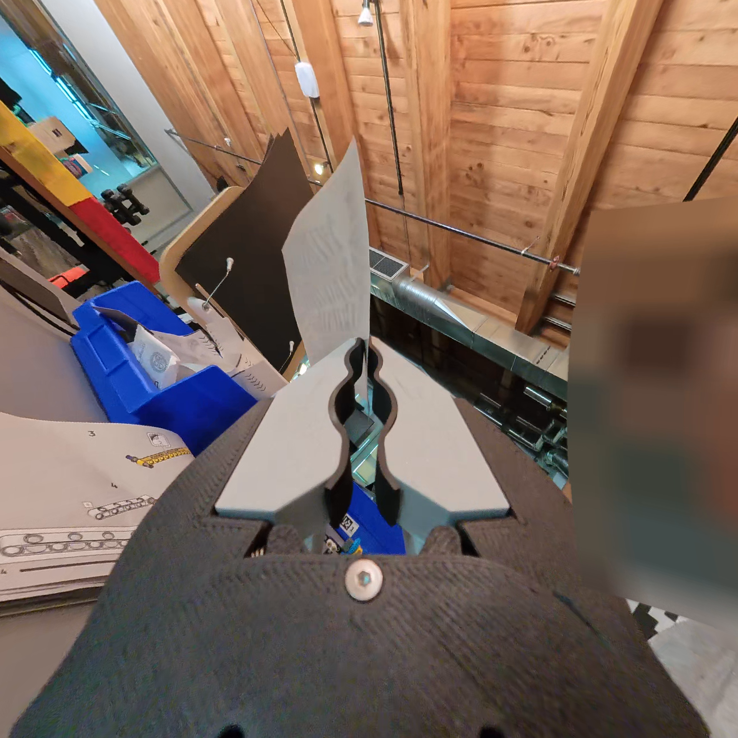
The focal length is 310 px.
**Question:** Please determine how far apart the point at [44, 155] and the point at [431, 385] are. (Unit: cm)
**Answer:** 178.9cm

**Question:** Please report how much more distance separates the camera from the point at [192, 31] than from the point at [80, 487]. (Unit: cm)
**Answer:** 365.3cm

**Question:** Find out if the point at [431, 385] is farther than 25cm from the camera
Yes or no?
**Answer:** no

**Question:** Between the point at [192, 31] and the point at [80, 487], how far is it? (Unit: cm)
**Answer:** 595.4cm

